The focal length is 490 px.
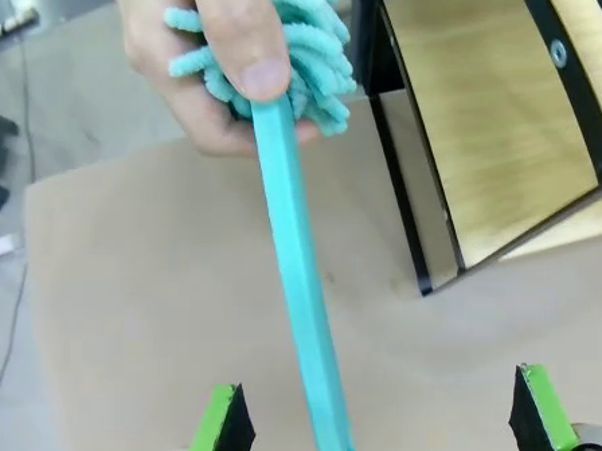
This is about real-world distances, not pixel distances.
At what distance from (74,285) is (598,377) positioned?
530 millimetres

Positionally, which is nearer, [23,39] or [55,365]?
[55,365]

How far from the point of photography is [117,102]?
1.575 meters

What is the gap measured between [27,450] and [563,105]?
1.669 metres

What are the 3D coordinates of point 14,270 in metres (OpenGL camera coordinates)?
(-0.963, -0.141, -1.436)

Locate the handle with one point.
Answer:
(308, 316)

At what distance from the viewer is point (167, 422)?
16.72 inches

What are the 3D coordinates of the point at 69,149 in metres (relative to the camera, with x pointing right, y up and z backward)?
(-0.806, 0.264, -1.552)

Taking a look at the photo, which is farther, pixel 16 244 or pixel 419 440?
pixel 16 244

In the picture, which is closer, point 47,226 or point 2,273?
point 47,226

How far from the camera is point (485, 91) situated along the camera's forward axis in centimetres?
29.6

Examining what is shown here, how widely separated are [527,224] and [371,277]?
0.185 metres

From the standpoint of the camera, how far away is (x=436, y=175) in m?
0.289

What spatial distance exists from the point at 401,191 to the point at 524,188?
0.582 feet

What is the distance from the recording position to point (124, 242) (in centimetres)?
46.9

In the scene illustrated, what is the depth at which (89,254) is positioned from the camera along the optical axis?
18.51 inches

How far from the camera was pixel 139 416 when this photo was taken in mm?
428

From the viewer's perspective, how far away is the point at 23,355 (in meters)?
1.367
